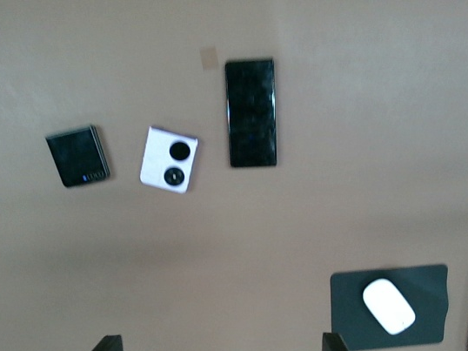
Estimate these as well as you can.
Question: The small dark phone @ 249,78 is how far from the camera, in centimetres? Format: JSON
Answer: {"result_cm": 49.1}

Question: Can the hand, opened 4.4 centimeters, get around the small dark phone @ 249,78? Format: JSON
Answer: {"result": false}

Question: What would the small dark phone @ 249,78 measure tip to tip, in centimetres? Format: JSON
Answer: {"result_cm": 15.2}

